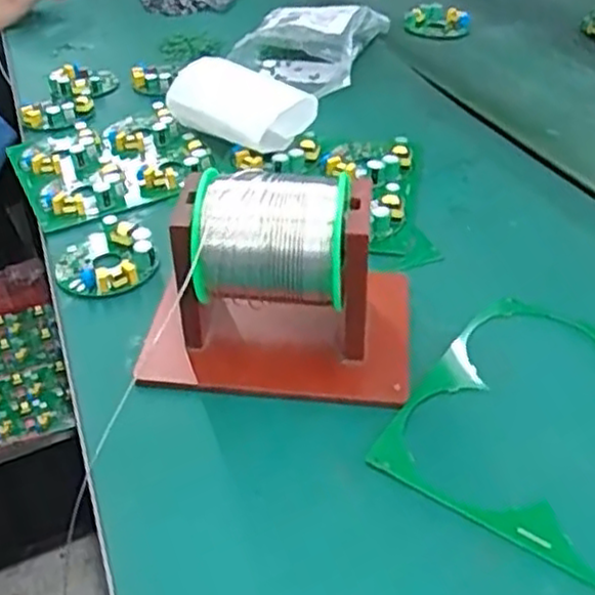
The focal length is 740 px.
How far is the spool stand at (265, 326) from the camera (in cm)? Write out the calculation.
Endpoints: (134, 366), (409, 366)
Real size ≈ 14.1 cm
Apparent size = 409 - 134 = 275 px
Depth = focal length · real size / apparent size = 740 · 14.1 / 275 = 37.9 cm
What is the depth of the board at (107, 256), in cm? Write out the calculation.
Endpoints: (55, 264), (159, 264)
Real size ≈ 6.6 cm
Apparent size = 159 - 55 = 104 px
Depth = focal length · real size / apparent size = 740 · 6.6 / 104 = 47.0 cm
